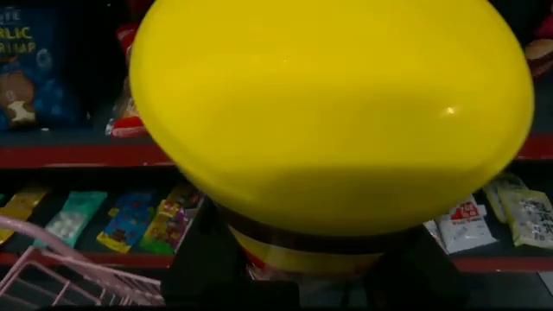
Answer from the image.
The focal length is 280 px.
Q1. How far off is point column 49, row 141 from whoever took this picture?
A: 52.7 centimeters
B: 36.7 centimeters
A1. A: 52.7 centimeters

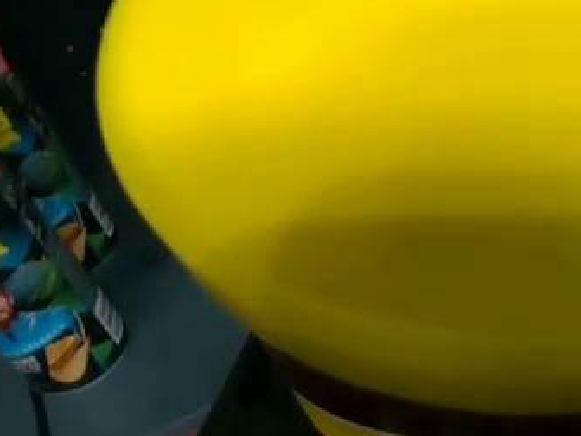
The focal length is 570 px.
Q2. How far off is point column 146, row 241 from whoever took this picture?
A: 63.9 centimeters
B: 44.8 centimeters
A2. B: 44.8 centimeters

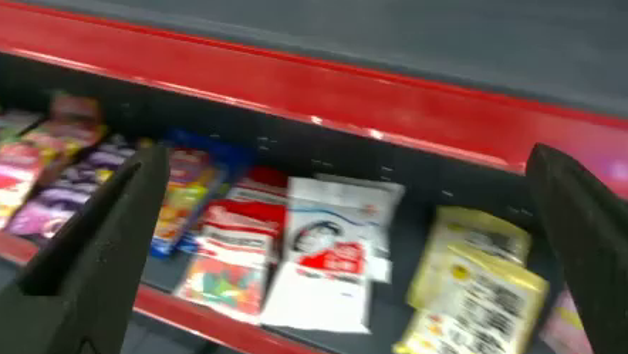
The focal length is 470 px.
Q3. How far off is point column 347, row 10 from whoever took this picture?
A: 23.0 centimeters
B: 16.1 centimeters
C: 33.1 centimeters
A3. C: 33.1 centimeters

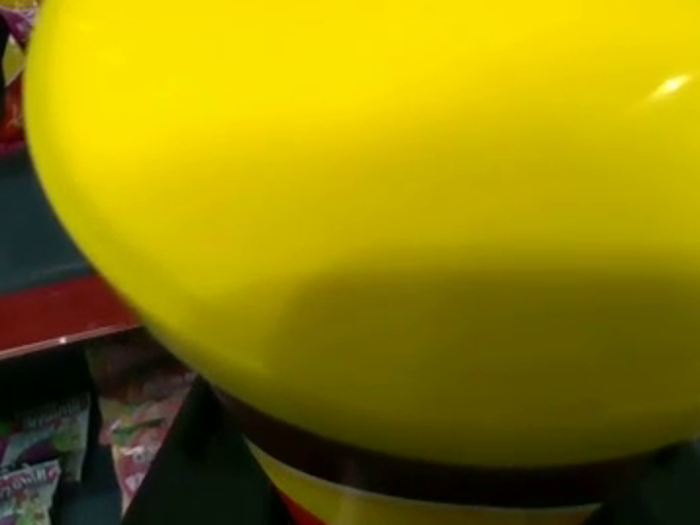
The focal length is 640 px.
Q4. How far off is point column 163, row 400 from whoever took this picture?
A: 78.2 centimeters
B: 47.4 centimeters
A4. A: 78.2 centimeters

